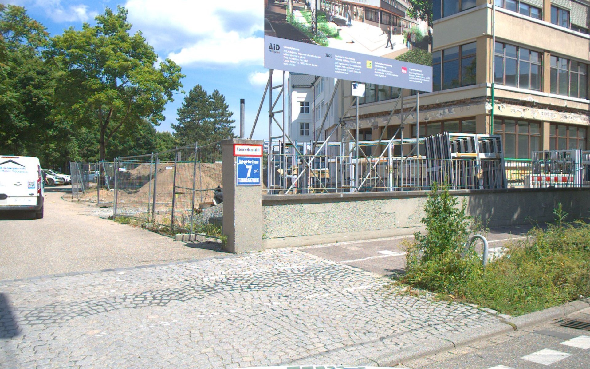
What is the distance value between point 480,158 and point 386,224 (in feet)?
17.7

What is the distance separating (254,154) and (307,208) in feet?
5.23

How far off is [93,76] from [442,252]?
33411 millimetres

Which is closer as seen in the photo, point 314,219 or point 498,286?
point 498,286

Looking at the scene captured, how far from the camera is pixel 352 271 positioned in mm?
7636

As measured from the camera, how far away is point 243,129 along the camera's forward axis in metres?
9.05

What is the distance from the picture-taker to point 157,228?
1281 centimetres

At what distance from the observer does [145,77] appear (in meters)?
32.5

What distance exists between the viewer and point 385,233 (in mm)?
11034

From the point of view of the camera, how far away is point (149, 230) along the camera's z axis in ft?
42.4

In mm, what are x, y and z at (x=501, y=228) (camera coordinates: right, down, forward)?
(5196, 1149, 12767)

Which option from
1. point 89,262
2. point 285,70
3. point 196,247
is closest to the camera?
point 89,262

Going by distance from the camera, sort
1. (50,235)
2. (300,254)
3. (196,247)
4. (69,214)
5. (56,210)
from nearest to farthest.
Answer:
(300,254) → (196,247) → (50,235) → (69,214) → (56,210)

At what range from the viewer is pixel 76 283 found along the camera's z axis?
21.7 feet

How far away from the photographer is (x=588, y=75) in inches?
1355

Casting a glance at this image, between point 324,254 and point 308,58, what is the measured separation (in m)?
4.03

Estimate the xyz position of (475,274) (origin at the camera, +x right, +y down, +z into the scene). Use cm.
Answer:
(230, 116, 651)

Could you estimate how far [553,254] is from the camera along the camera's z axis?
23.2 ft

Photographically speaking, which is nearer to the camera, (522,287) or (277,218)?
(522,287)

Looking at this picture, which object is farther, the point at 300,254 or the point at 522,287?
the point at 300,254

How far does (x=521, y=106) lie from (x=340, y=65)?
2269cm

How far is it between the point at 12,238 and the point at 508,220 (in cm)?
1211

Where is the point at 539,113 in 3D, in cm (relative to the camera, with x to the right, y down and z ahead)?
(1486, -405, 3071)
